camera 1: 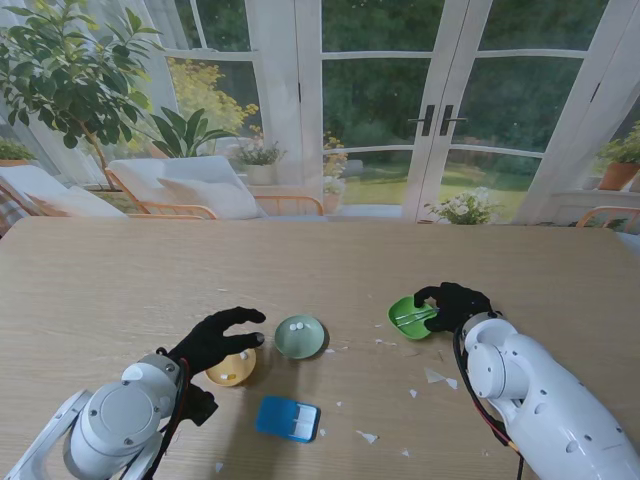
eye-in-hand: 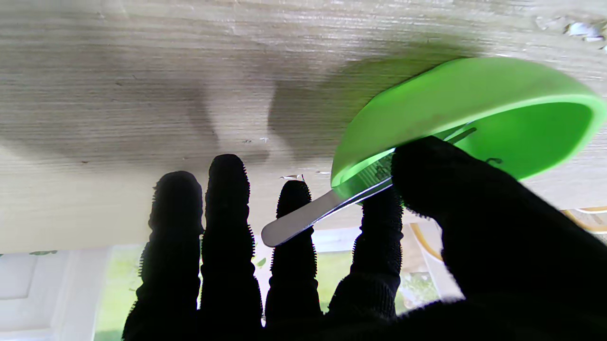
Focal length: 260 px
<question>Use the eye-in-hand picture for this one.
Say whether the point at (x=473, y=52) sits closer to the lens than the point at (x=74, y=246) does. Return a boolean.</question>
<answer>true</answer>
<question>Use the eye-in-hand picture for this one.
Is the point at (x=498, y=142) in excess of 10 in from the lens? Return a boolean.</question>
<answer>false</answer>
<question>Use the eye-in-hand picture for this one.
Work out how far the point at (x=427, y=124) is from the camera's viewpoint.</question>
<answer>approx. 3.2 in</answer>
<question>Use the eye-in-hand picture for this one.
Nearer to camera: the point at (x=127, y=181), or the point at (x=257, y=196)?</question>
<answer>the point at (x=127, y=181)</answer>
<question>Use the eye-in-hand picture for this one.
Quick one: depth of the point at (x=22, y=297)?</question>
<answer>approx. 14.2 in</answer>
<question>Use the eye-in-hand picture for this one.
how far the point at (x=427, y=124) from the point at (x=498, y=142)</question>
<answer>approx. 2.5 in</answer>
